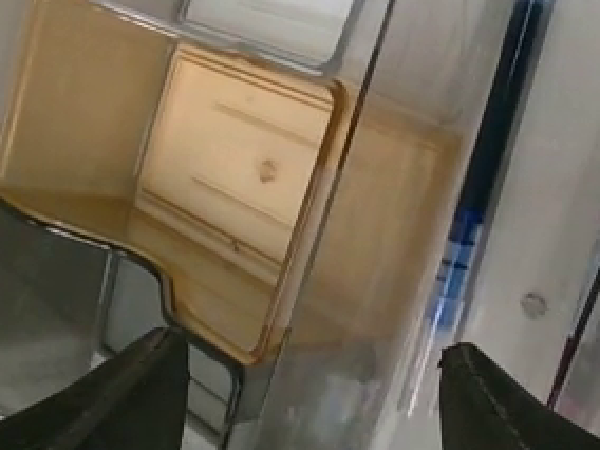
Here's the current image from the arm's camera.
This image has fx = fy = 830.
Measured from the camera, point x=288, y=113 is 12.3 inches away.
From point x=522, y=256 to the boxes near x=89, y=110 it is 7.4 inches.
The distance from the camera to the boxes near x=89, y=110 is 13.4 inches.
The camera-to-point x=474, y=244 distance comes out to 9.8 inches.
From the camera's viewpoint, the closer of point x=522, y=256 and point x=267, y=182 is point x=522, y=256.
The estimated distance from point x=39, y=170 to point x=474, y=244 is 7.0 inches.
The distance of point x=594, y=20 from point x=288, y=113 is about 4.7 inches.
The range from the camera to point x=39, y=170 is 13.1 inches.
